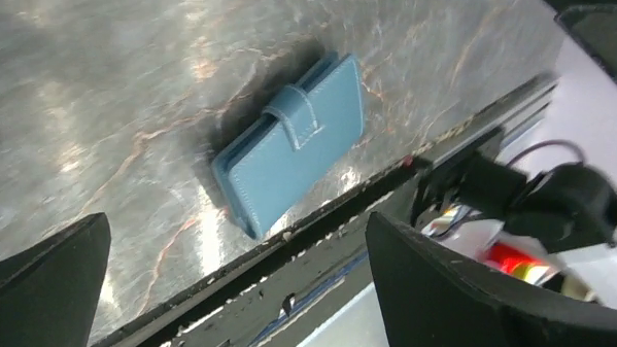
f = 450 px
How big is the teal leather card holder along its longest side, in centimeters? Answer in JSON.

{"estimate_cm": 11.0}

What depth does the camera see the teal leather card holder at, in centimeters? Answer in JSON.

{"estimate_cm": 24.2}

